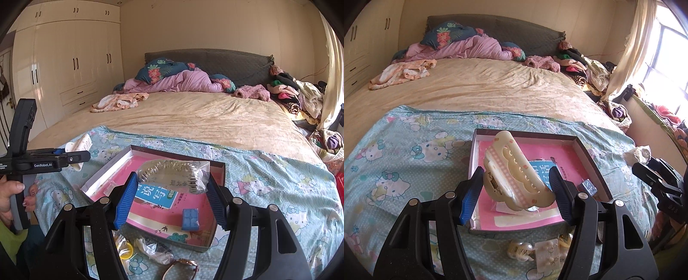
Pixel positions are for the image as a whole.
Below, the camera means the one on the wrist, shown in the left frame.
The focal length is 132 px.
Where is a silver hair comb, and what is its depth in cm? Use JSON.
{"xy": [172, 174], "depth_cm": 10.5}
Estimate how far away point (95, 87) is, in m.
2.071
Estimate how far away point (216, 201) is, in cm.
7.7
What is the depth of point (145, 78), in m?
1.295
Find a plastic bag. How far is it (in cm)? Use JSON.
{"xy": [155, 248], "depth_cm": 16.6}
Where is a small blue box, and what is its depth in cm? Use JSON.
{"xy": [190, 219], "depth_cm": 20.7}
